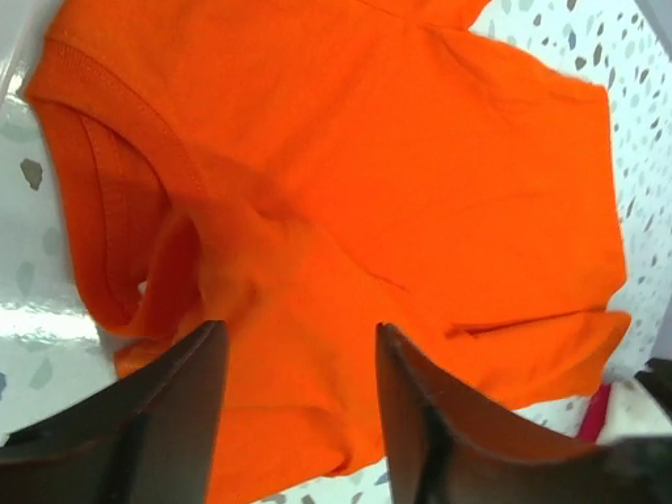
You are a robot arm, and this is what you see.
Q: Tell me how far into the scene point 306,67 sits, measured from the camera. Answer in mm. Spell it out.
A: Two hundred sixty-five millimetres
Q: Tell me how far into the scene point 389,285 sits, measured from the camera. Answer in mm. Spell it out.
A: Three hundred forty-five millimetres
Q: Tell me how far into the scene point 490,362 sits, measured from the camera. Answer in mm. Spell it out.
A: Four hundred forty-nine millimetres
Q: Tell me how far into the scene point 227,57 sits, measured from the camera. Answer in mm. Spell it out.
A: Two hundred thirty-five millimetres
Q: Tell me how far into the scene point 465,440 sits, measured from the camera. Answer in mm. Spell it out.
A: Sixty-nine millimetres
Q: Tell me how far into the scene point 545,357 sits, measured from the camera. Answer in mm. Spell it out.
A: Five hundred fifteen millimetres
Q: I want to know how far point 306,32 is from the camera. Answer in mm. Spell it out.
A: Two hundred fifty-nine millimetres
